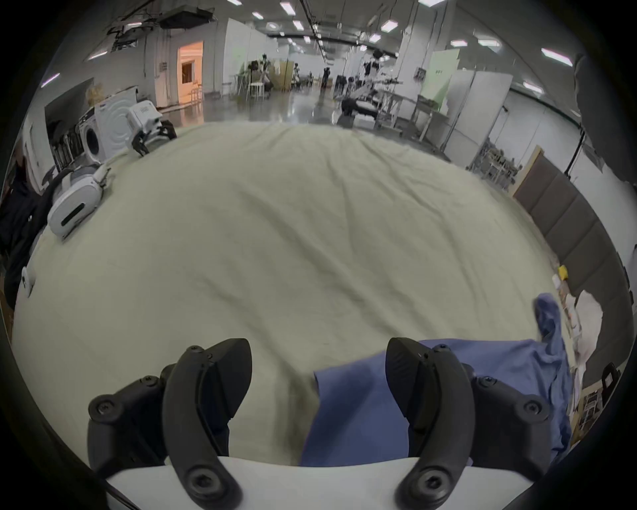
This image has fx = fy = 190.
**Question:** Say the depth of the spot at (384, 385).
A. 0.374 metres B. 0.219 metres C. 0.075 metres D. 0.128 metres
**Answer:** D

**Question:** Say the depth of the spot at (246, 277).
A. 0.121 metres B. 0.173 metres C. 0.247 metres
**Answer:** B

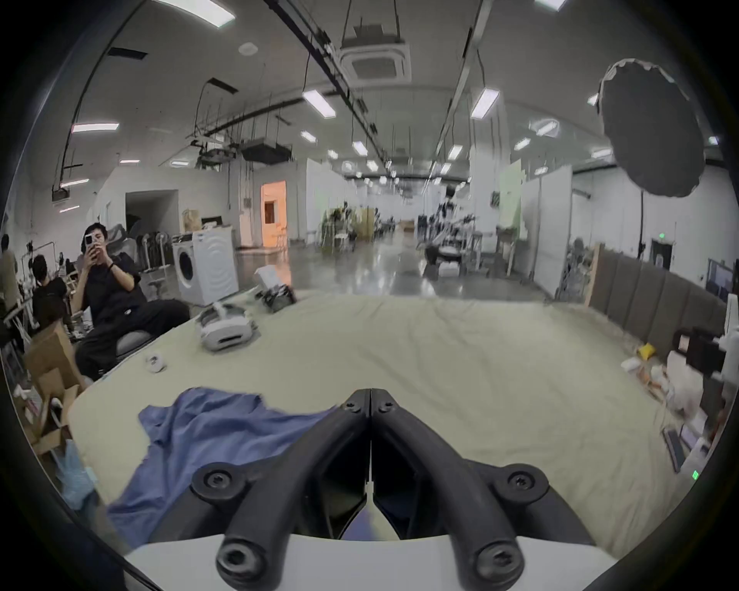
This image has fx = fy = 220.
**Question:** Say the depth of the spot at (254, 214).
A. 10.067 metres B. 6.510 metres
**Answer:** B

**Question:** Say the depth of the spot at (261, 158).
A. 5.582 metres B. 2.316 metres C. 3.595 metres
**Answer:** A

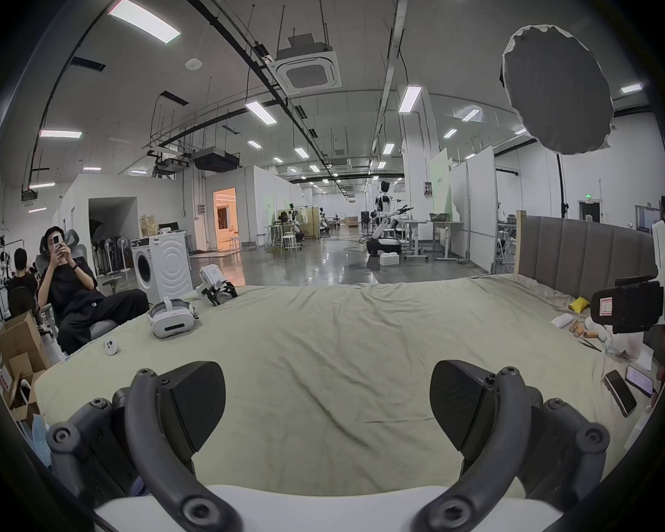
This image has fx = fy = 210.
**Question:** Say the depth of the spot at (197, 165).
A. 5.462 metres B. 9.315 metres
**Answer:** A

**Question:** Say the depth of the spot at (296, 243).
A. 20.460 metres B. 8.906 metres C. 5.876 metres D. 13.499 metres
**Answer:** C

